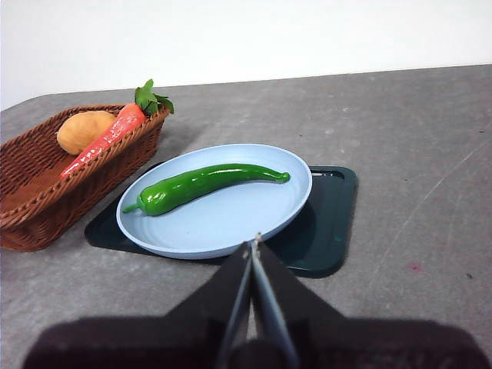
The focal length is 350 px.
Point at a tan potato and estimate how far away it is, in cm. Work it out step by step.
Location: (86, 126)
Edge pixels: (62, 148), (99, 111)
Apparent span = sqrt((99 - 62)^2 + (148 - 111)^2) = 52 px
True span: about 7.5 cm
Depth = focal length * true span / apparent span = 350 * 7.5 / 52 = 50.5 cm
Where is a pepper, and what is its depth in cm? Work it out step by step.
Location: (174, 191)
Edge pixels: (135, 203), (268, 168)
Apparent span = sqrt((268 - 135)^2 + (203 - 168)^2) = 138 px
True span: about 14.8 cm
Depth = focal length * true span / apparent span = 350 * 14.8 / 138 = 37.5 cm
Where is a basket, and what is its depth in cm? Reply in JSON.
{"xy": [41, 204], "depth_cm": 32.1}
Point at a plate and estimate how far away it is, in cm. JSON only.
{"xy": [205, 228], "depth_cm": 34.2}
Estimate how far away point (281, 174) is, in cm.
38.1
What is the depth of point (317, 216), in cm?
33.7
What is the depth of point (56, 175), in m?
0.489
